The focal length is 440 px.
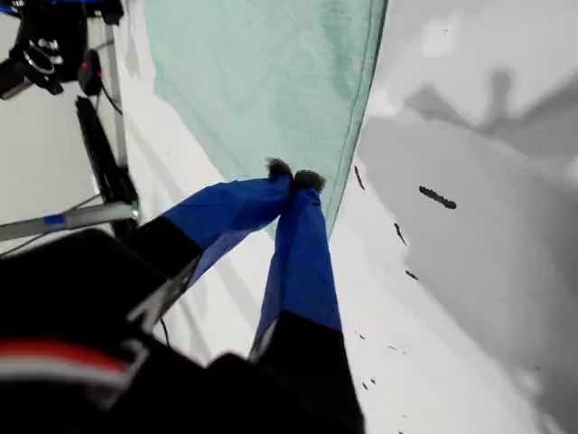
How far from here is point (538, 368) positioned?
12.3 centimetres

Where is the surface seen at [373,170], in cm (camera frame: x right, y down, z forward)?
(3.1, -1.7, 15.9)

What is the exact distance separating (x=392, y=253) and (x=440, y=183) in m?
0.035

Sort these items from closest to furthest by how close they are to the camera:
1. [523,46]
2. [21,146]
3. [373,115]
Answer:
[523,46]
[373,115]
[21,146]

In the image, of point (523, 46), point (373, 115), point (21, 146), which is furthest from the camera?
point (21, 146)

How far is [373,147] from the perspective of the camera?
0.513 ft

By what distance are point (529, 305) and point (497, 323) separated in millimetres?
13

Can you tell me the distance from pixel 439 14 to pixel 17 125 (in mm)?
999

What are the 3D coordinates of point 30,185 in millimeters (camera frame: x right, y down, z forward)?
(-566, -69, 988)

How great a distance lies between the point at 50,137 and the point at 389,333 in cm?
98.3

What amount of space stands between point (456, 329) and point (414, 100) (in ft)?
0.244

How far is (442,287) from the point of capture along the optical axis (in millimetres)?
145

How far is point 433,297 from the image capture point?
149 mm

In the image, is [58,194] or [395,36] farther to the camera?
[58,194]

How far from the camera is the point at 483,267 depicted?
13.1 cm

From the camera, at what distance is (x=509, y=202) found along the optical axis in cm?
11.9

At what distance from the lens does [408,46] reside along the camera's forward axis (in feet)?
0.442

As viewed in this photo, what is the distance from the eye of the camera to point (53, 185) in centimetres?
101.4

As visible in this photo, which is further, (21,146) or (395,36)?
(21,146)

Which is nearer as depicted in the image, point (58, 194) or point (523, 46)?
point (523, 46)

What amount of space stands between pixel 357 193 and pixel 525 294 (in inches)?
2.69

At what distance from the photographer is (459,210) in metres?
0.133

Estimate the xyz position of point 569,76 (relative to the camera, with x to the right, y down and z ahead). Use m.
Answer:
(0.064, -0.032, 0.101)
